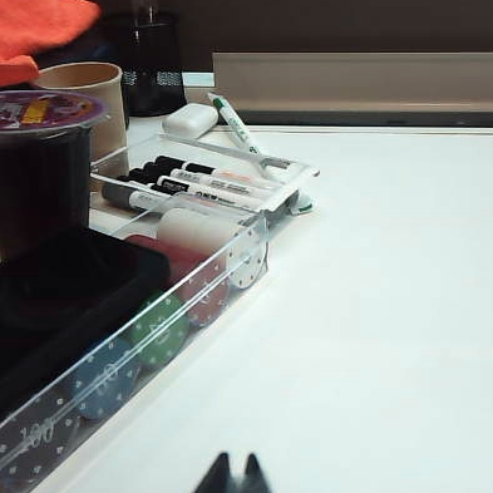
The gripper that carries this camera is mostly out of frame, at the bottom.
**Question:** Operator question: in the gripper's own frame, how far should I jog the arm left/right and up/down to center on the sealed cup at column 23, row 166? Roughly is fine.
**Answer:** left by 13 centimeters, down by 3 centimeters

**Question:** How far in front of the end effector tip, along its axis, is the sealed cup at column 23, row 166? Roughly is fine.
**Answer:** roughly 21 centimeters

